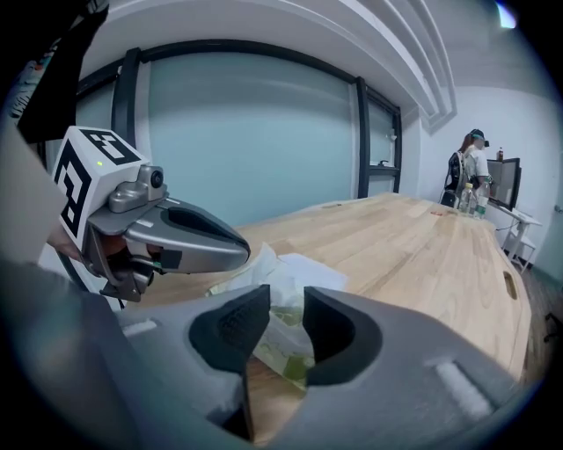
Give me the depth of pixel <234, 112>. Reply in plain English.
Pixel <234, 112> appears at a camera distance of 23.7 inches.
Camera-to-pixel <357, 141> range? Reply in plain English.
Pixel <357, 141> lies at roughly 39.8 inches from the camera.
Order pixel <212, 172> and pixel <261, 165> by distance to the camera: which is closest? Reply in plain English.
Checking pixel <212, 172> against pixel <261, 165>, the one with less depth is pixel <212, 172>.
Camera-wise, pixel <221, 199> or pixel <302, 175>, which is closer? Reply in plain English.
Between pixel <221, 199> and pixel <302, 175>, the lens is nearest to pixel <221, 199>.
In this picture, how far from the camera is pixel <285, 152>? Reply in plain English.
The depth of pixel <285, 152> is 32.0 inches.
